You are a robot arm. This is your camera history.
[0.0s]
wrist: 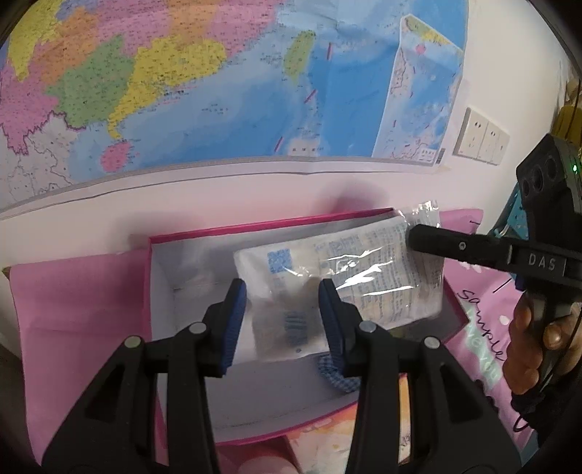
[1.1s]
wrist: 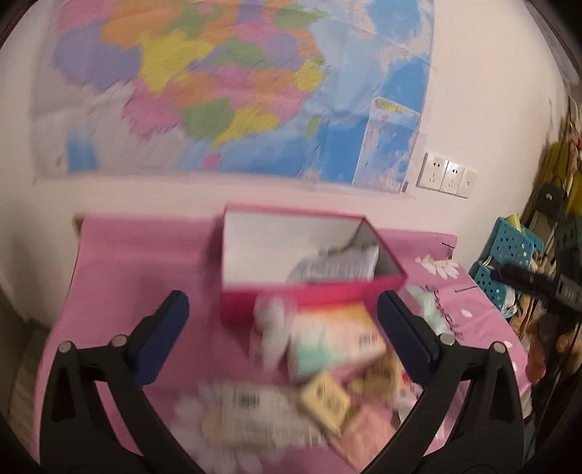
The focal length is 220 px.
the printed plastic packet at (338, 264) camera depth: 36.0 cm.
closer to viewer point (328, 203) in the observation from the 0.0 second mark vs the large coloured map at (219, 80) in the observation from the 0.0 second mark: The large coloured map at (219, 80) in the observation from the 0.0 second mark.
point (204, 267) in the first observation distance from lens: 22.4 cm.
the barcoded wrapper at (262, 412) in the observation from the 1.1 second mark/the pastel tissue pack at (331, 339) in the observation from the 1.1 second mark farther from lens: The pastel tissue pack.
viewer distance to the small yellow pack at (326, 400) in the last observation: 18.8 cm.
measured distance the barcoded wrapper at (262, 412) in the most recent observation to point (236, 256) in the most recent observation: 27.6 cm.
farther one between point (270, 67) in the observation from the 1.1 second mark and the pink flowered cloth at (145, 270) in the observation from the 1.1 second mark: The pink flowered cloth at (145, 270) in the observation from the 1.1 second mark.
